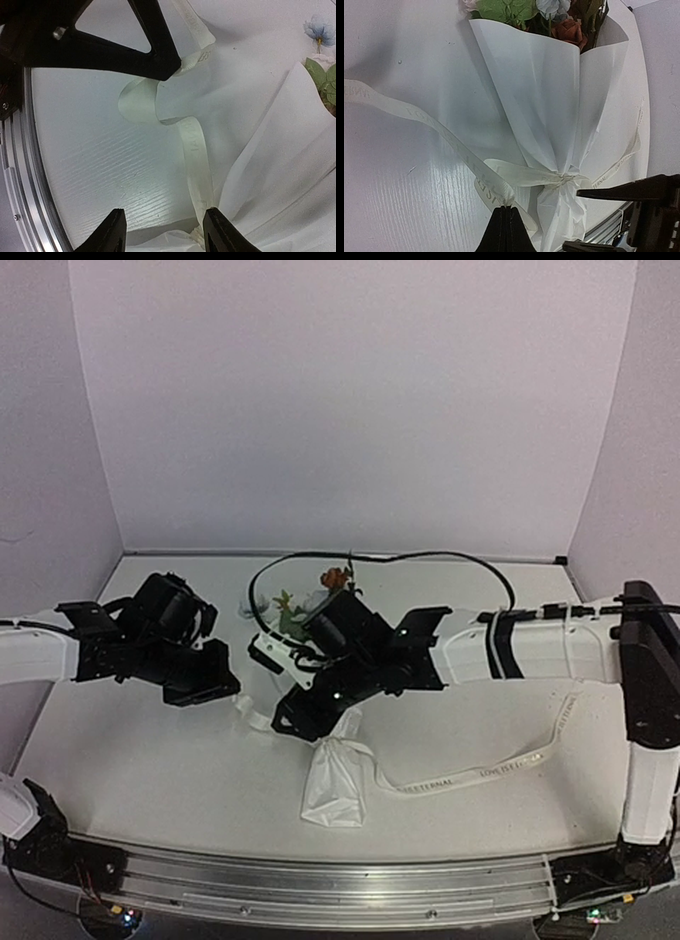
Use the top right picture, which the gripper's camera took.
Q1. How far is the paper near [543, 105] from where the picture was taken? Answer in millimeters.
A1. 204 mm

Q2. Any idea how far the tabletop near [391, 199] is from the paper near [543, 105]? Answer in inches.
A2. 8.1 in

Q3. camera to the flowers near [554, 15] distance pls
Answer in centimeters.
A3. 19.4 cm

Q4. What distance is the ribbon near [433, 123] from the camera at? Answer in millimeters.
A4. 182 mm

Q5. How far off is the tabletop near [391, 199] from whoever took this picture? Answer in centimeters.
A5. 15.6 cm

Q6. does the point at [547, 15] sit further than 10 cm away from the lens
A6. yes

